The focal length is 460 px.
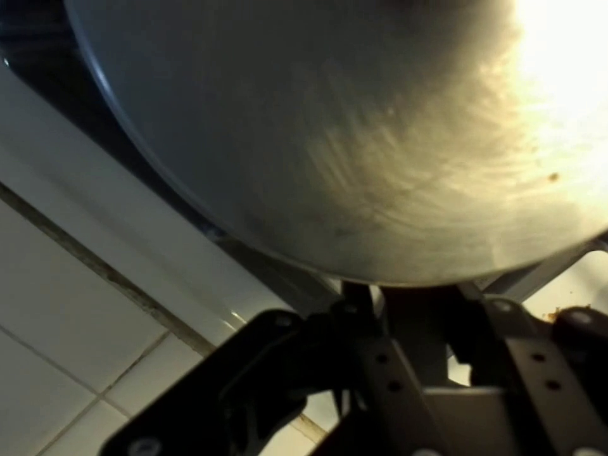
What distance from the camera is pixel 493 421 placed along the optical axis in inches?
3.42

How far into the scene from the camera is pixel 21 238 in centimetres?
21.4

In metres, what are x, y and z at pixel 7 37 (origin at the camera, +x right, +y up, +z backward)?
(-0.100, 0.065, -0.161)

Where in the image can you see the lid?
(384,177)

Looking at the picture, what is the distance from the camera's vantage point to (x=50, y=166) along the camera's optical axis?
20.4cm

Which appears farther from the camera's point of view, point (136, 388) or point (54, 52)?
point (136, 388)

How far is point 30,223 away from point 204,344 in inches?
3.83

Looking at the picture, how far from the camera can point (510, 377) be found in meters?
0.09

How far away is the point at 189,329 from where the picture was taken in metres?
0.23

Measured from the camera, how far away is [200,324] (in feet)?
0.76

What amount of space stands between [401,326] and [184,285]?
11.9 centimetres

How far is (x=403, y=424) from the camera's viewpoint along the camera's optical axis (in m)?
0.08

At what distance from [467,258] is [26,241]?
19.2cm

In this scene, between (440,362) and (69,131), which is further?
(69,131)

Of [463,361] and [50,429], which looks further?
[50,429]

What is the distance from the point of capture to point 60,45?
16.2 cm

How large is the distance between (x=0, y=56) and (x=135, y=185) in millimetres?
70

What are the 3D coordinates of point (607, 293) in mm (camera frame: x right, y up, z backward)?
(166, -36, -250)

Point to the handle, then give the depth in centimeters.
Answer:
(415, 323), 14.5 centimeters
